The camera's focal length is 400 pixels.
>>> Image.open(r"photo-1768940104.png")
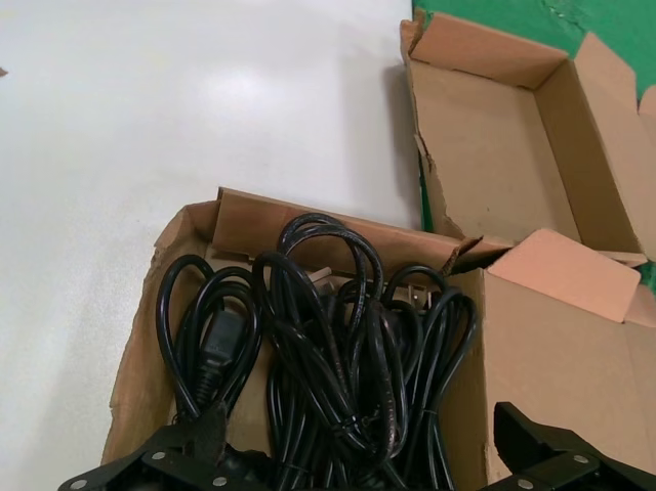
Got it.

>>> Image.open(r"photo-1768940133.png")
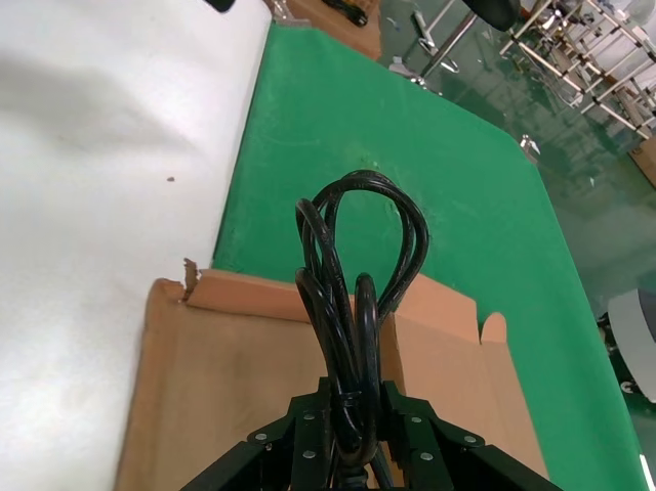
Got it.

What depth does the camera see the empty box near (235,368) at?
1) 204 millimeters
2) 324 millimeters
2
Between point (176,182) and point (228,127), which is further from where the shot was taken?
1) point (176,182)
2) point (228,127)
2
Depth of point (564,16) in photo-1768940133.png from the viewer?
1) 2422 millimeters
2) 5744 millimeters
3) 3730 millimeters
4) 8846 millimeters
3
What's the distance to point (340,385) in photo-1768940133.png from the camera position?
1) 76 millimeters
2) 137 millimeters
2
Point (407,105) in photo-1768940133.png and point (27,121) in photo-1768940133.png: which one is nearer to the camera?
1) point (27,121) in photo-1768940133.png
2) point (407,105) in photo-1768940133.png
1
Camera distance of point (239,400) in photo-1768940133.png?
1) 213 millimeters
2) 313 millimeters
2
